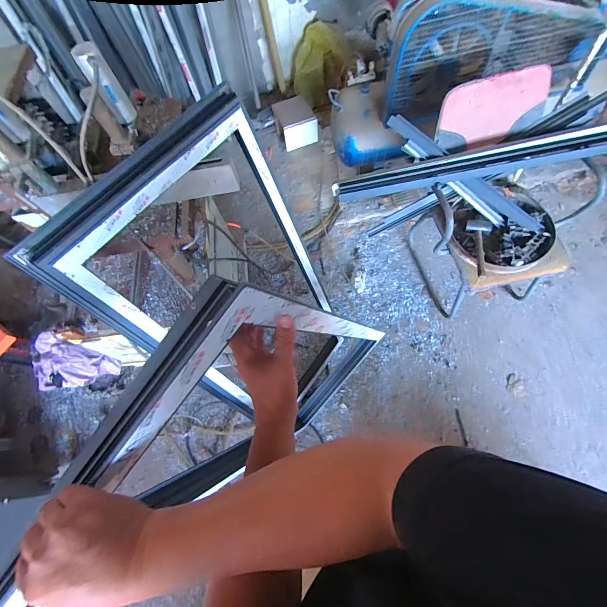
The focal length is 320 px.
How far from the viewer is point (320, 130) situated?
2296mm

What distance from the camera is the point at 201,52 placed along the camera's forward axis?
2037mm

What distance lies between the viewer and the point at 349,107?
168.5cm

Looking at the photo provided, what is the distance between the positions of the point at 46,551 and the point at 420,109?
191.4 cm

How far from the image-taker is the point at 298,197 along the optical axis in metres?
2.07

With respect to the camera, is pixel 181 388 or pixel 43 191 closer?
pixel 181 388

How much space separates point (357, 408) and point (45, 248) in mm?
1323

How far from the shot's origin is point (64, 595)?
28.4 centimetres

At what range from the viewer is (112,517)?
0.31m

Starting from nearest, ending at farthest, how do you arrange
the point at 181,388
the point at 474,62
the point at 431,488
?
the point at 431,488 → the point at 181,388 → the point at 474,62

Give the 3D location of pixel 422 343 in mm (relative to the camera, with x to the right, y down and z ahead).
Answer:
(609, 202, 1638)

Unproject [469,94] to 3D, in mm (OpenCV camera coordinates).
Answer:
(601, -760, 1165)

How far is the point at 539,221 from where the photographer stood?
133.2 cm

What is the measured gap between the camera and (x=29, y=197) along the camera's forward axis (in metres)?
0.76

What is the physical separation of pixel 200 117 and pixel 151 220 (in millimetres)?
268

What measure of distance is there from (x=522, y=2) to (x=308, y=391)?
1825mm

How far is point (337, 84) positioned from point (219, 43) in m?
0.82

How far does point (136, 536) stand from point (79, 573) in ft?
0.17

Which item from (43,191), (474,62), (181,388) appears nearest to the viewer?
(181,388)

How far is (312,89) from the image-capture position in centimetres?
236.6

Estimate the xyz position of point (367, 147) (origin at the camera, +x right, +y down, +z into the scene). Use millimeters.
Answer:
(355, -864, 1782)

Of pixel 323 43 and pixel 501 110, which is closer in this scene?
pixel 501 110

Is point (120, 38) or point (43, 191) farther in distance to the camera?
point (120, 38)
